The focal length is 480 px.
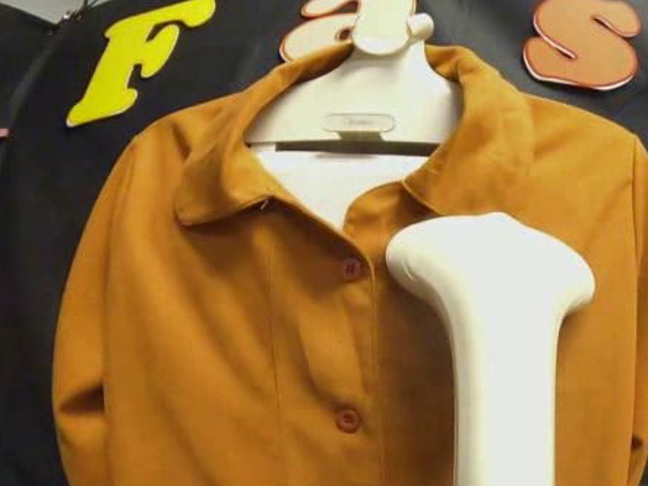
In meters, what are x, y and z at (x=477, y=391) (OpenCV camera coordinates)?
(0.042, 0.047, 0.121)

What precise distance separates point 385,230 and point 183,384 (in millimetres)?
167

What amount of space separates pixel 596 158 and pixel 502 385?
0.234m

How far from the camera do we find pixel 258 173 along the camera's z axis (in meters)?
0.307

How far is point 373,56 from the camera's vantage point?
0.340m

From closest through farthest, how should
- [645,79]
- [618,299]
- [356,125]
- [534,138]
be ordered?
[618,299], [534,138], [356,125], [645,79]

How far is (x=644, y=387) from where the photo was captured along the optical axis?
0.228 meters

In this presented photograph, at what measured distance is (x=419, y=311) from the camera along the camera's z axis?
26.8 centimetres

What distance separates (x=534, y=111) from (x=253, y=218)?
199 mm

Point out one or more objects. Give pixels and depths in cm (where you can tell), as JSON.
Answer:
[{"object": "white garment steamer", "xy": [498, 412], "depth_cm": 11.4}, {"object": "white hanger", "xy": [357, 101]}, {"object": "orange-brown shirt", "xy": [249, 412], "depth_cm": 28.3}]

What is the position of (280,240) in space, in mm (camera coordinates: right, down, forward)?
(-27, -2, 295)

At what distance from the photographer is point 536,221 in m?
0.268

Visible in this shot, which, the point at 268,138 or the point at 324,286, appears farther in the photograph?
the point at 268,138

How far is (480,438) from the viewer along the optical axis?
11.2 cm

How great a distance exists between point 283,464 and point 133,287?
16.7 cm

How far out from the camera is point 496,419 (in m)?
0.113

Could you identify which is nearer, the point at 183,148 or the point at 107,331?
the point at 107,331

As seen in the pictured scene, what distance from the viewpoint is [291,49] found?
31.26 inches
